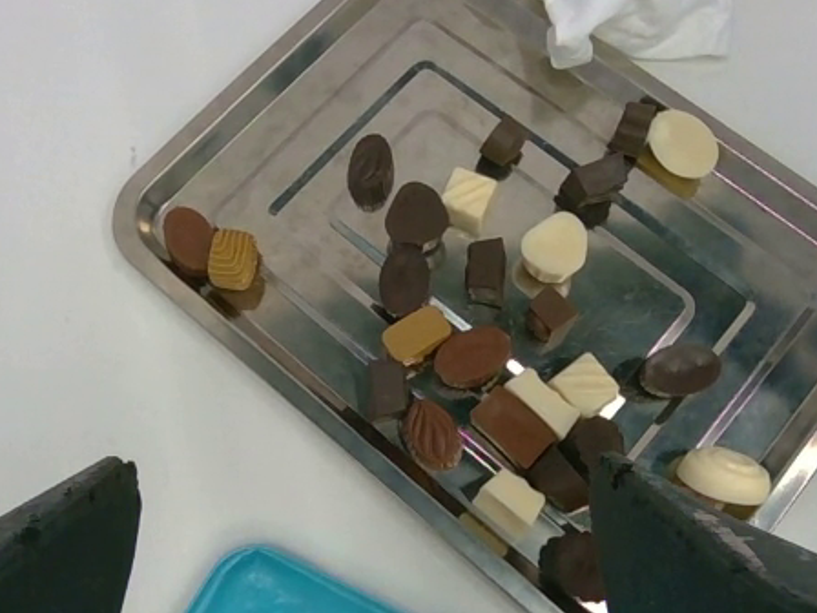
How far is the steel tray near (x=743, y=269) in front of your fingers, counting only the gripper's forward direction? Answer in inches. About 8.2 inches
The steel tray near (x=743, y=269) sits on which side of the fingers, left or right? Right
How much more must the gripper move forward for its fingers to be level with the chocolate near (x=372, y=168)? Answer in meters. About 0.259 meters
